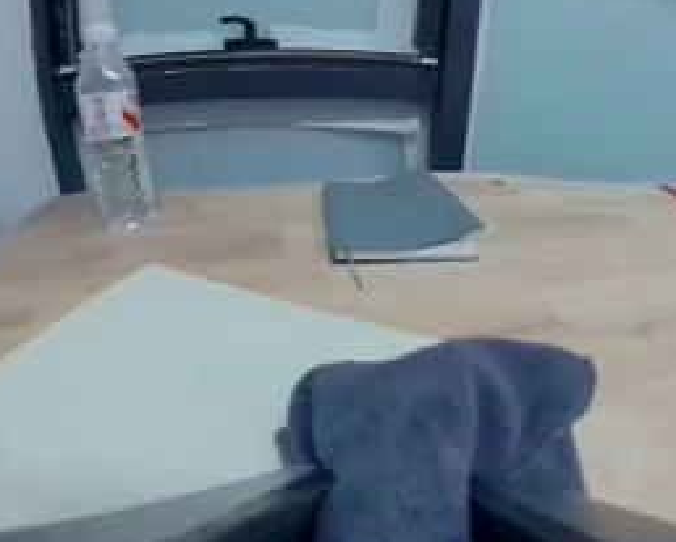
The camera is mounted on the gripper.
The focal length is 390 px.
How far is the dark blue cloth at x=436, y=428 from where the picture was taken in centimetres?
9.8 centimetres
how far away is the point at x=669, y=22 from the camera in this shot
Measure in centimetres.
87.6 centimetres
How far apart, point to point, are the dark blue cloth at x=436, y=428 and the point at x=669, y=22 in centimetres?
152.8 centimetres
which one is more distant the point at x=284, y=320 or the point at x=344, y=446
The point at x=284, y=320
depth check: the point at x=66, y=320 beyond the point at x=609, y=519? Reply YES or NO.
YES
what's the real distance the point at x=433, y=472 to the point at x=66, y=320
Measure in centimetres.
20.4 centimetres
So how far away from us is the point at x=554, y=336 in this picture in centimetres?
26.8 centimetres
